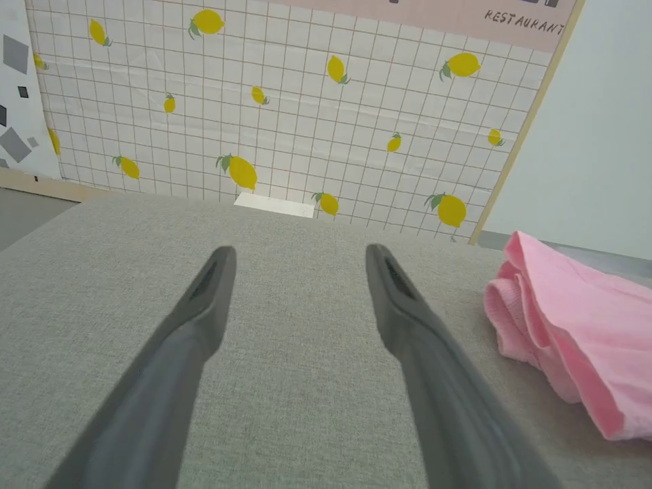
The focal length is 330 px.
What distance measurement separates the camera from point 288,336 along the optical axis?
26.0cm

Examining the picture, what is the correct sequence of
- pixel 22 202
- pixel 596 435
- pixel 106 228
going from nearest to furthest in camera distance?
pixel 596 435, pixel 106 228, pixel 22 202

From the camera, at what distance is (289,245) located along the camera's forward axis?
0.371m

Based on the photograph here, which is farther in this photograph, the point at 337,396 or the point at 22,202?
the point at 22,202

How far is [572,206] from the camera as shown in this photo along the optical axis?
111.5 centimetres

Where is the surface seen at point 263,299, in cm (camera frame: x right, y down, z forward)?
(-5.5, 4.8, 28.9)

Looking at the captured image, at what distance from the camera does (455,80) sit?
0.790 m

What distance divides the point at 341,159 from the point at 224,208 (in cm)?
52.8

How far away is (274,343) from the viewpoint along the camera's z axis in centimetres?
25.2

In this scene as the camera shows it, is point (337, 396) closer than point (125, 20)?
Yes

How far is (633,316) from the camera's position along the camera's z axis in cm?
27.8

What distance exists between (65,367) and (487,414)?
9.87 inches

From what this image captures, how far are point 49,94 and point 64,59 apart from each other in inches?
4.53

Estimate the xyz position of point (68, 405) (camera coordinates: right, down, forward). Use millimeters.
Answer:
(-156, 99, 184)

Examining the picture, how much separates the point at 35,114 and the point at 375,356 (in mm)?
1129

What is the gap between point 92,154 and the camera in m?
0.897

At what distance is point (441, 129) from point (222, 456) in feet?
2.787

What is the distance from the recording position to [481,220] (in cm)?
97.4

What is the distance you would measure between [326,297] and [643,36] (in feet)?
3.676

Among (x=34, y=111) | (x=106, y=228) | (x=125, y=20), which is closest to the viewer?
(x=106, y=228)

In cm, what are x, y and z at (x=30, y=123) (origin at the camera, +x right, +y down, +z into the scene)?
(-85.7, -35.2, 84.2)

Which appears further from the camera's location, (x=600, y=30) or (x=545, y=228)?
(x=545, y=228)

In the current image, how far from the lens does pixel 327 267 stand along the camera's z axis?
0.348 meters
